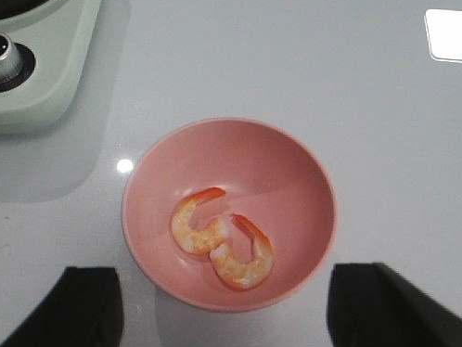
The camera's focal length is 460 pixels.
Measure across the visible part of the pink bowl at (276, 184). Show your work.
Actual size: about 13.3 cm
Opposite edges: (122, 215), (336, 215)
Apparent size = 336 - 122 = 214 px
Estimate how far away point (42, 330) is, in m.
0.084
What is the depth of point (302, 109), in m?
0.401
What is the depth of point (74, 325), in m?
0.086
